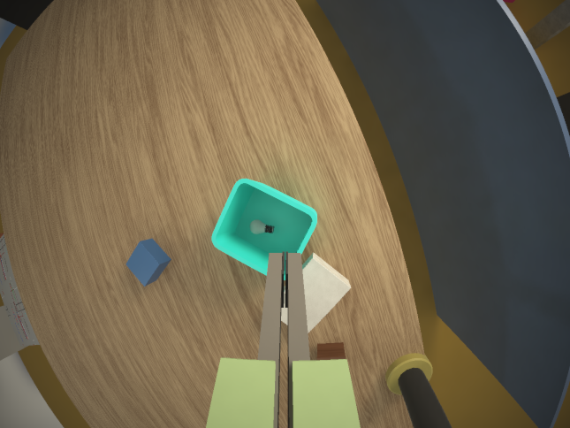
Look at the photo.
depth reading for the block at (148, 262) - 38.8 centimeters
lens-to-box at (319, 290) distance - 35.4 centimeters
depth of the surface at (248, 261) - 31.7 centimeters
